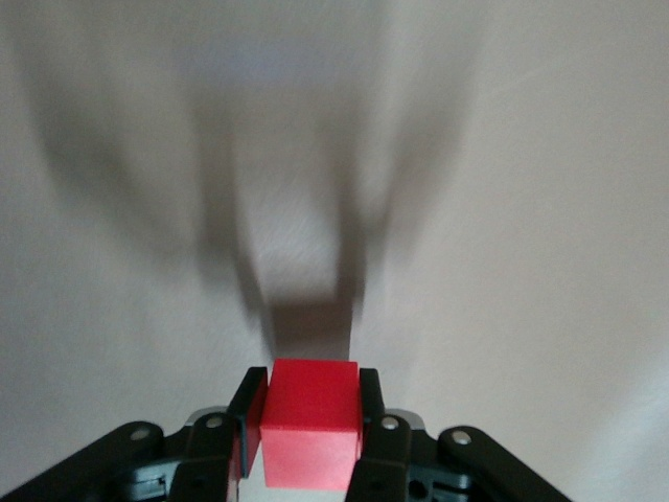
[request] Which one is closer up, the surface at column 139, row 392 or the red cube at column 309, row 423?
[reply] the red cube at column 309, row 423
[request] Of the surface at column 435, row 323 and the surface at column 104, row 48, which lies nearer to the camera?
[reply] the surface at column 104, row 48
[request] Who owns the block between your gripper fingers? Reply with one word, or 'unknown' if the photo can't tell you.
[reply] Unknown
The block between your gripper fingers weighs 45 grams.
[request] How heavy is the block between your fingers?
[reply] 45 grams
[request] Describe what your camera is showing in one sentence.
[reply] My black gripper fingers are on either side of a red block, with blurry shadows cast on a plain pale surface.
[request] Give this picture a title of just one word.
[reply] Grasp
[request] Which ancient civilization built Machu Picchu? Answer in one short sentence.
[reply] The Inca built Machu Picchu.
